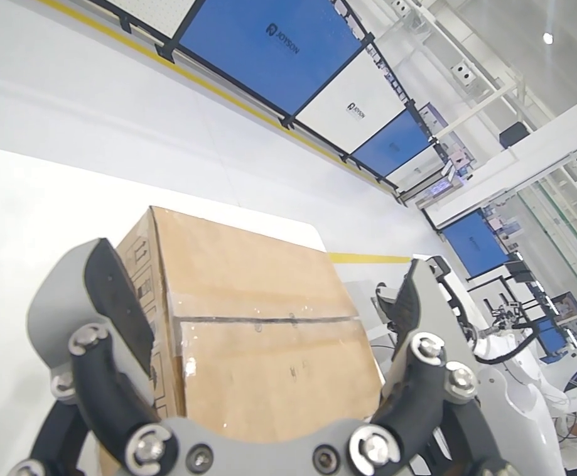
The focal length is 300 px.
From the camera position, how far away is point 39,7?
4.782ft

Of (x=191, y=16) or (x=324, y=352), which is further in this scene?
(x=191, y=16)

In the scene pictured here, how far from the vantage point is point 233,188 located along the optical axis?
2.028 m

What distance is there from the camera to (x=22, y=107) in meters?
1.114

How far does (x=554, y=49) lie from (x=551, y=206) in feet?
11.477

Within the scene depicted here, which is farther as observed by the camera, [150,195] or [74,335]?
[150,195]

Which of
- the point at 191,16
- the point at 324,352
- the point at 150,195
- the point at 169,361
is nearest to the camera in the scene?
the point at 169,361

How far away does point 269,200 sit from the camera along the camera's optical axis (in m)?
2.303

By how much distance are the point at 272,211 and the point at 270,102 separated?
141.5 centimetres

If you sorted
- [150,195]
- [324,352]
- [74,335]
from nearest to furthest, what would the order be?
1. [74,335]
2. [324,352]
3. [150,195]

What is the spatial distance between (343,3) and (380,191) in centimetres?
332.8

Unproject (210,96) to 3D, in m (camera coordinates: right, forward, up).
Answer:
(-0.643, 2.438, 1.168)

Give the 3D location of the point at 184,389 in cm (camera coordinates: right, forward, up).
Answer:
(-7.4, 20.5, -10.9)

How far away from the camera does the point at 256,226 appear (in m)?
0.687

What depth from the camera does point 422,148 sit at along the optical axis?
17.462 feet

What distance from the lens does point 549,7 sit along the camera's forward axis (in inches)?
245.78

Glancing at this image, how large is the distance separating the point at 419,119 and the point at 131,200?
4835mm

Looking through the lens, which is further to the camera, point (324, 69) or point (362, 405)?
point (324, 69)

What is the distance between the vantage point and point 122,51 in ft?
6.012

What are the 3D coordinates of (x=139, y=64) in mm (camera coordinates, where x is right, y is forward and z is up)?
(-986, 1903, 1154)

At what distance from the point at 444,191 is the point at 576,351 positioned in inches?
257.48

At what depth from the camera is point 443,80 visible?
6.781m

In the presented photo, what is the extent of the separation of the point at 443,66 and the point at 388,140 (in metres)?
3.585
